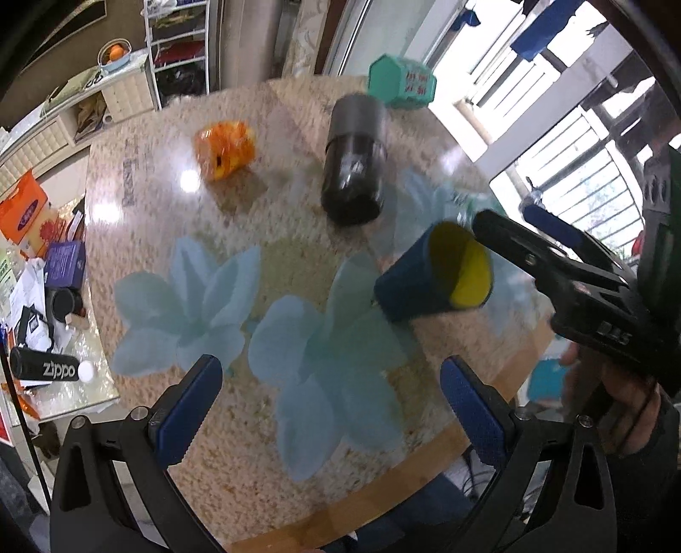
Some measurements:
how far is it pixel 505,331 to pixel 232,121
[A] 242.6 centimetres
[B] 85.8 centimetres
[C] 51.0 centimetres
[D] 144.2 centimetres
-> C
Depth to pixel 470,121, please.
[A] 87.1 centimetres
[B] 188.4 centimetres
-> B
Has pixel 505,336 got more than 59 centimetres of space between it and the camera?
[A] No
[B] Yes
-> A
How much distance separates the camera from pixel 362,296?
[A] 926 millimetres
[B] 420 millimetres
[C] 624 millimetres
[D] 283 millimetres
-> D
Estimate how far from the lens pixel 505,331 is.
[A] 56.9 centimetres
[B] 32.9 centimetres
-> B
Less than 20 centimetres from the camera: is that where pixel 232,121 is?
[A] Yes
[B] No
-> B
